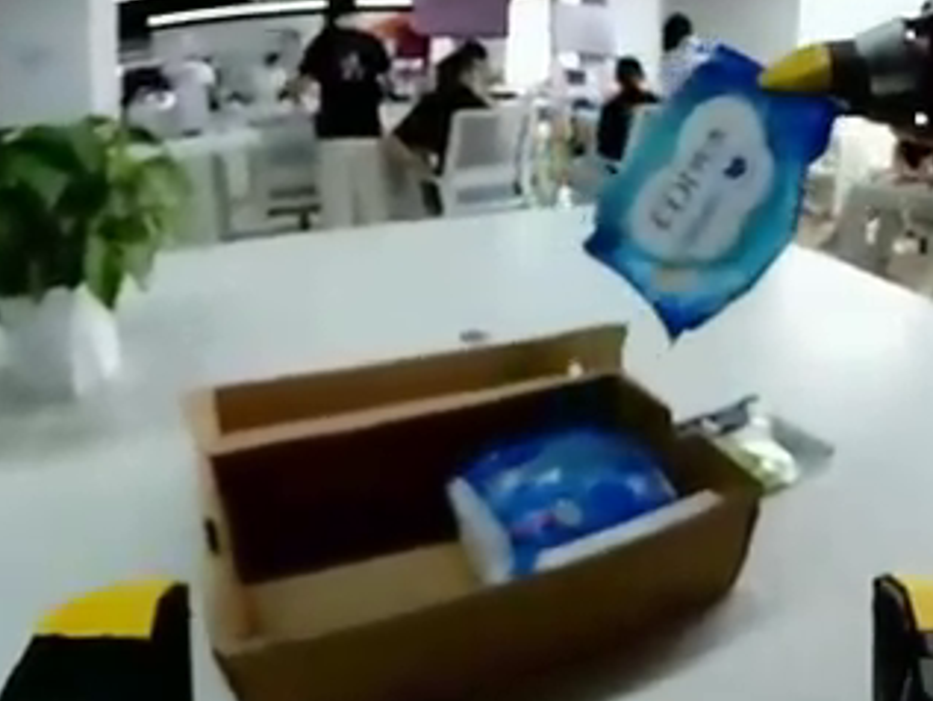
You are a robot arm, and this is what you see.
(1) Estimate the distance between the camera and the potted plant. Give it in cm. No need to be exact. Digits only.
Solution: 39
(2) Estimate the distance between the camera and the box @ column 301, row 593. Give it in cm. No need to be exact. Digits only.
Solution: 34
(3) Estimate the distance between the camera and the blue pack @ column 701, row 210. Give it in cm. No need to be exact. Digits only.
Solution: 37
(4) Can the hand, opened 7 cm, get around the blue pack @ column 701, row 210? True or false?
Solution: False.
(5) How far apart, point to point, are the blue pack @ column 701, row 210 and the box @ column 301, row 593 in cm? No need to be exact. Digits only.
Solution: 34
